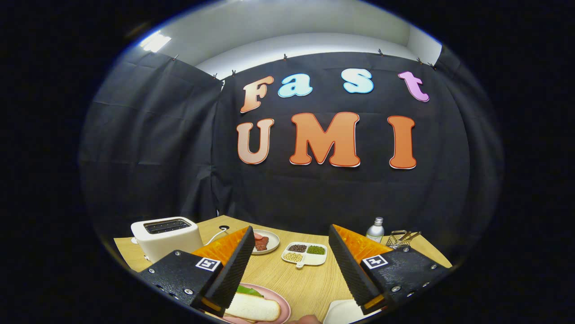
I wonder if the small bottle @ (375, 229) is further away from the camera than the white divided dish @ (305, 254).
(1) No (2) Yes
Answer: 1
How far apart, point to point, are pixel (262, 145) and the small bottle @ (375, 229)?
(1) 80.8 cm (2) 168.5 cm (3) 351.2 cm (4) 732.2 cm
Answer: 1
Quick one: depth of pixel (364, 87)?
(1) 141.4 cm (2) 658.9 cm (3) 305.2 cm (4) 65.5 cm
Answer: 4
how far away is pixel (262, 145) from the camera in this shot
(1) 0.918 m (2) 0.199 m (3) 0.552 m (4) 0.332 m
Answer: 1
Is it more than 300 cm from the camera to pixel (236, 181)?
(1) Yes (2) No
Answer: 2
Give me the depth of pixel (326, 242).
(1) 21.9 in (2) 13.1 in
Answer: 1
